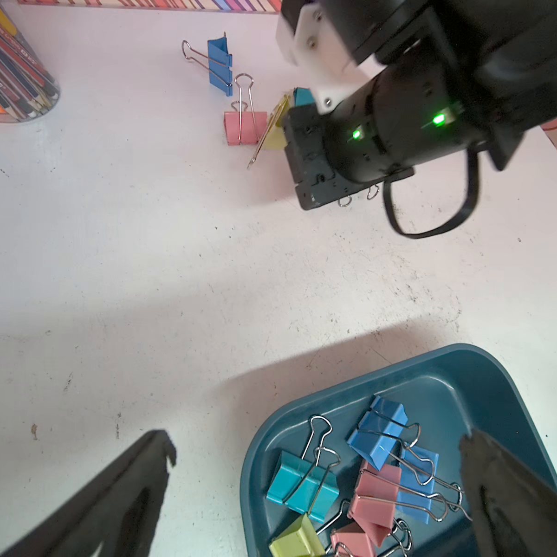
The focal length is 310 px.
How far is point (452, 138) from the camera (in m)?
0.163
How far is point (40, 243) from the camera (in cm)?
28.4
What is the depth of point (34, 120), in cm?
32.8
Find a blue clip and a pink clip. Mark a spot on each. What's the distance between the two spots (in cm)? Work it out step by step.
Blue clip: pixel (374, 437), depth ≈ 27.8 cm
Pink clip: pixel (371, 513), depth ≈ 24.6 cm
Gap in the image plane ≈ 4.1 cm
Depth gap = 27.8 − 24.6 = 3.2 cm
Straight-line distance = √(gap in the image plane² + depth gap²) = √(4.1² + 3.2²) = 5.2 cm
